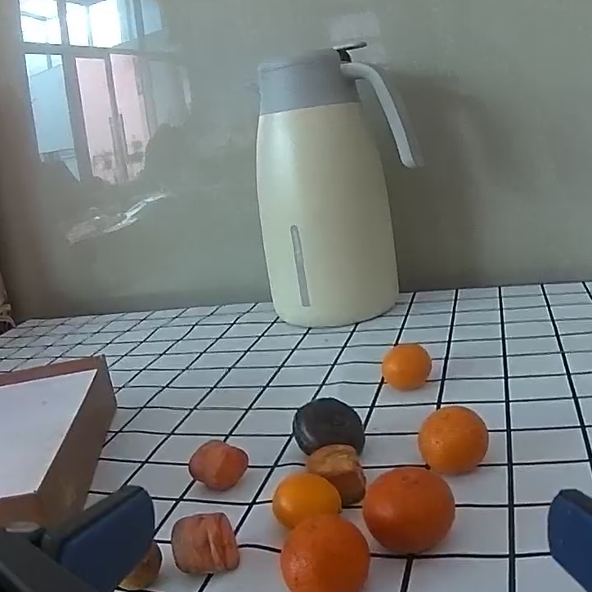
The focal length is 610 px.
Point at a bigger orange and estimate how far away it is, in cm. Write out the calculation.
Pixel: (406, 504)
Edges: (363, 509), (455, 509)
Size in pixels = 455 − 363 = 92 px
True size ≈ 4.2 cm
Distance from the camera = focal length × true size / size in pixels = 610 × 4.2 / 92 = 27.8 cm
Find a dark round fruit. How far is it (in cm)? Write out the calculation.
Pixel: (320, 423)
Edges: (292, 426), (362, 424)
Size in pixels = √((362 − 292)² + (426 − 424)²) = 70 px
True size ≈ 4.2 cm
Distance from the camera = focal length × true size / size in pixels = 610 × 4.2 / 70 = 36.6 cm
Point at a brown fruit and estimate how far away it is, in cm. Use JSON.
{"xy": [202, 537], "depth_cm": 26.8}
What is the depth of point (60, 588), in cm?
7.0
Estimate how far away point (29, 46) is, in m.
0.712
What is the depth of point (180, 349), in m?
0.607
